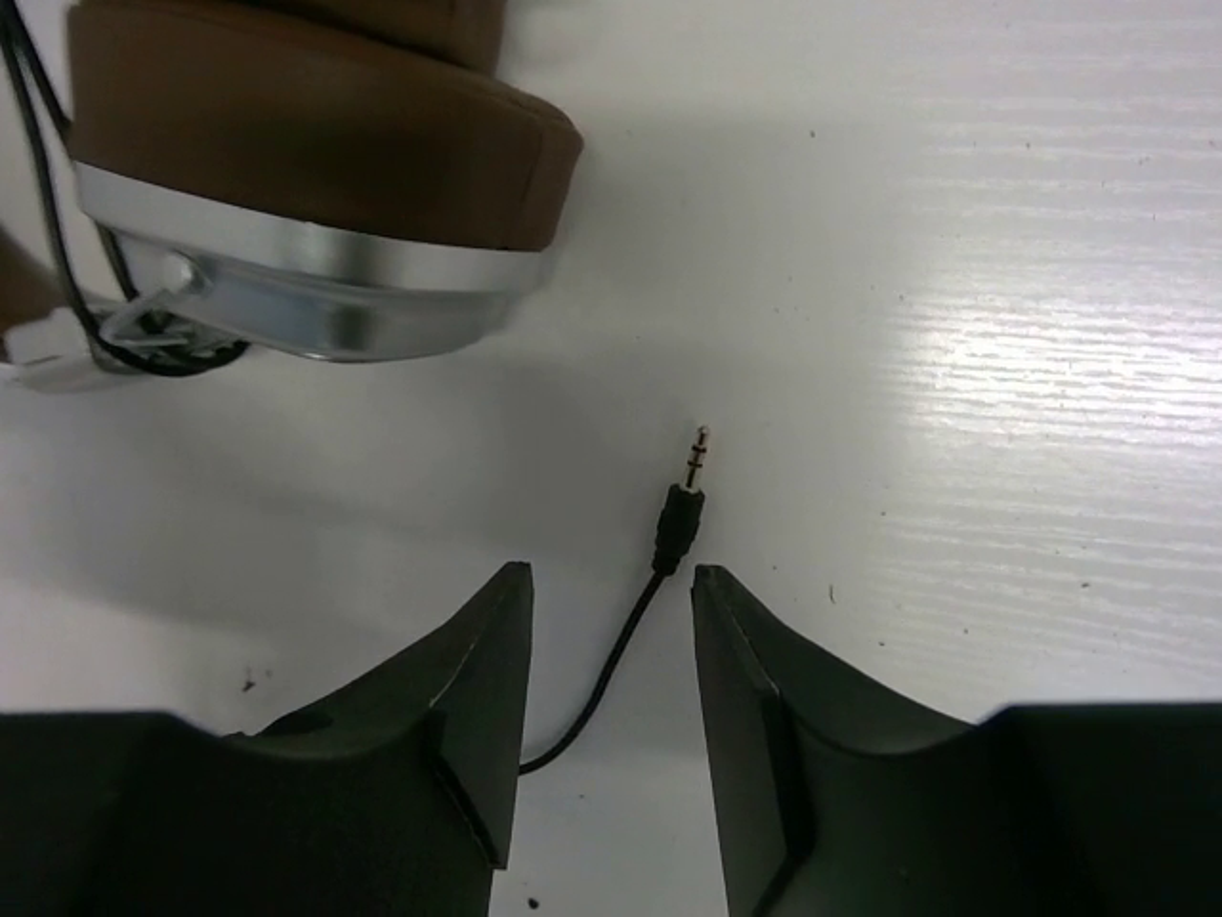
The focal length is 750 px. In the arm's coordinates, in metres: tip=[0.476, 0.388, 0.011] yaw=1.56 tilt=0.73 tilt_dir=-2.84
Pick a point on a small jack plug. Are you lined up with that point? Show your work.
Small jack plug: pixel (682, 512)
Going straight down, the gripper lands at: (638, 546)
Offset right in the picture ≈ 0.010 m
Offset up in the picture ≈ 0.009 m
Picture right, in the arm's axes = (cos(yaw), sin(yaw)) = (cos(1.56), sin(1.56)) = (0.011, 1.000)
Picture up, in the arm's axes = (-sin(yaw), cos(yaw)) = (-1.000, 0.011)
Move = offset right × picture right + offset up × picture up = 0.010 × (0.011, 1.000) + 0.009 × (-1.000, 0.011) = (-0.009, 0.010) m
Target = tip + move = (0.476, 0.388) + (-0.009, 0.010) = (0.467, 0.398) m
Distance to move = √((-0.009)² + 0.010²) = 0.013 m
Lined up (within 0.02 m)? 0.013 < 0.02, so yes
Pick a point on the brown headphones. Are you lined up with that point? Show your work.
Brown headphones: pixel (327, 134)
Going straight down, the gripper lands at: (638, 546)
Offset right in the picture ≈ -0.026 m
Offset up in the picture ≈ 0.073 m
Picture right, in the arm's axes = (cos(yaw), sin(yaw)) = (cos(1.56), sin(1.56)) = (0.011, 1.000)
Picture up, in the arm's axes = (-sin(yaw), cos(yaw)) = (-1.000, 0.011)
Move = offset right × picture right + offset up × picture up = -0.026 × (0.011, 1.000) + 0.073 × (-1.000, 0.011) = (-0.073, -0.025) m
Target = tip + move = (0.476, 0.388) + (-0.073, -0.025) = (0.403, 0.363) m
Distance to move = √((-0.073)² + (-0.025)²) = 0.077 m
Lined up (within 0.02 m)? 0.077 ≥ 0.02, so no
